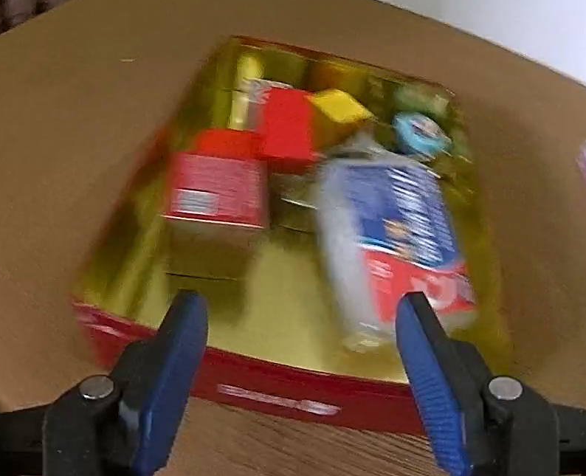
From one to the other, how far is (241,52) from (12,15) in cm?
67.3

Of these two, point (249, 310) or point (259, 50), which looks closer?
point (249, 310)

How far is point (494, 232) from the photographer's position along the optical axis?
1.068 ft

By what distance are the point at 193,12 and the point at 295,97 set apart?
0.926ft

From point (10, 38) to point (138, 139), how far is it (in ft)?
0.816

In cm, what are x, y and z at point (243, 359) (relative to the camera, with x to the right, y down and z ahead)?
(-2.0, 4.9, 17.8)

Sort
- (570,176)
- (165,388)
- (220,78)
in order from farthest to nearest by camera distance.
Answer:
(570,176) → (220,78) → (165,388)

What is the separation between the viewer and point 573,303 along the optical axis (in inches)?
11.40

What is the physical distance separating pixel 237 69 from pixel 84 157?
134mm

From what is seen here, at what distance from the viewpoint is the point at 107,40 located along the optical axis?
414 mm

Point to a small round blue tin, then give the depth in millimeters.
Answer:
(419,133), 318 millimeters

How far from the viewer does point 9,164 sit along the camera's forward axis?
292 millimetres

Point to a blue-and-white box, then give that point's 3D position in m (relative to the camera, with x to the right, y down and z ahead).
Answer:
(397, 236), at (0.053, 0.000, 0.230)

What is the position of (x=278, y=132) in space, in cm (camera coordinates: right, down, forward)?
(-0.9, -6.2, 26.4)

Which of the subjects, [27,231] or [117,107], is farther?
[117,107]

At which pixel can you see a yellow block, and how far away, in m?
[342,107], 0.295 m

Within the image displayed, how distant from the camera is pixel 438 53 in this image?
1.609 ft

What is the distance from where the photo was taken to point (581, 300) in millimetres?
292

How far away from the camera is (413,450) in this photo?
0.714 feet

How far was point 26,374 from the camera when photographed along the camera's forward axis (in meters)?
0.207
